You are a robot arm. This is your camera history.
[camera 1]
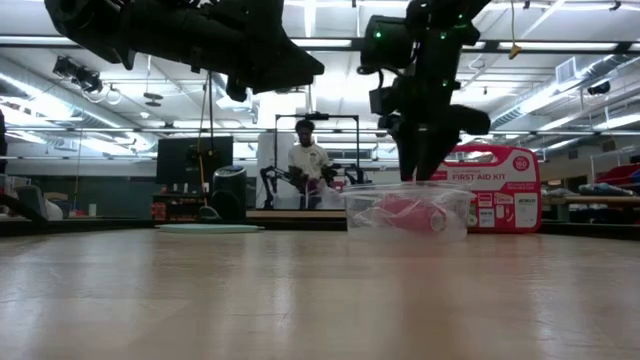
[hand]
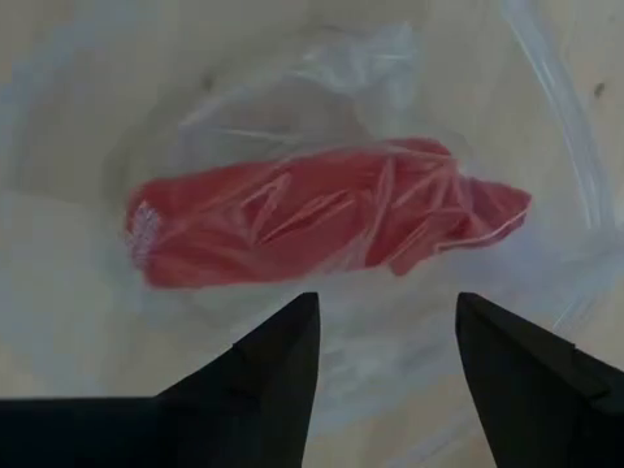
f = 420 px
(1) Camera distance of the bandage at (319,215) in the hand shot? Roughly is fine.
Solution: I'd estimate 16 cm.
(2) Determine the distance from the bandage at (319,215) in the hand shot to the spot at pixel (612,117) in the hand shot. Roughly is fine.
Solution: Straight line: 15 cm.
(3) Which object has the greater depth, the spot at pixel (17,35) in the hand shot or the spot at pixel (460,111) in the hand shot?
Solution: The spot at pixel (460,111) in the hand shot lies farther out.
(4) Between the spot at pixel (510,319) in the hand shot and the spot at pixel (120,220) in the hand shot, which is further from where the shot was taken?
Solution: The spot at pixel (120,220) in the hand shot sits farther back.
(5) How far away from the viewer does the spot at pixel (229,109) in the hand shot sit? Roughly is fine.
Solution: 17 cm.
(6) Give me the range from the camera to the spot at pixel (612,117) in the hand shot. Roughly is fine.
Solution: I'd estimate 19 cm.
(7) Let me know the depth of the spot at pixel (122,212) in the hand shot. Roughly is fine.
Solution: Maybe 17 cm.
